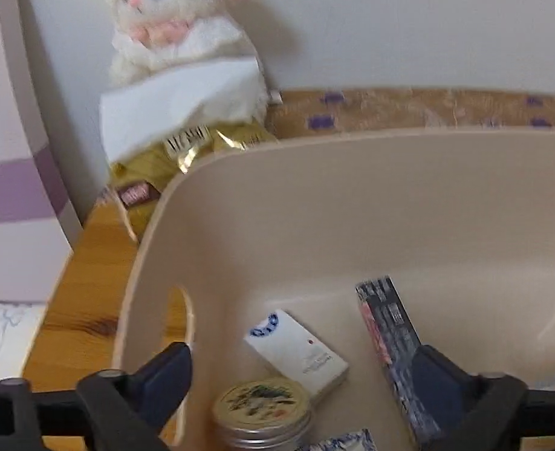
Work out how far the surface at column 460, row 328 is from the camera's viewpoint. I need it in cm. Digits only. 26.8
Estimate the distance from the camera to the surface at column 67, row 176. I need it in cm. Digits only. 62.0
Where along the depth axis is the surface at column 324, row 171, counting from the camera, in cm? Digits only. 24.0
